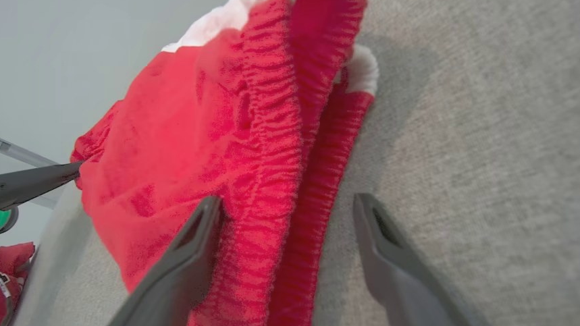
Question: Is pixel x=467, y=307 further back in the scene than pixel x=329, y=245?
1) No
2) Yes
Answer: 1

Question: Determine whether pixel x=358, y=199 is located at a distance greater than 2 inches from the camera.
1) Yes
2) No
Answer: 1

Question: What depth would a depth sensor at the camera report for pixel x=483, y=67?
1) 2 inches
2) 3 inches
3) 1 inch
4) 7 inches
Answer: 2

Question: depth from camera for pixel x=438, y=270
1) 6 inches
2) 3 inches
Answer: 2

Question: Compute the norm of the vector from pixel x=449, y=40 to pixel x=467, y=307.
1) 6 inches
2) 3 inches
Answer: 2

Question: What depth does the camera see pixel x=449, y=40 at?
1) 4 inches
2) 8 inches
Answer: 1

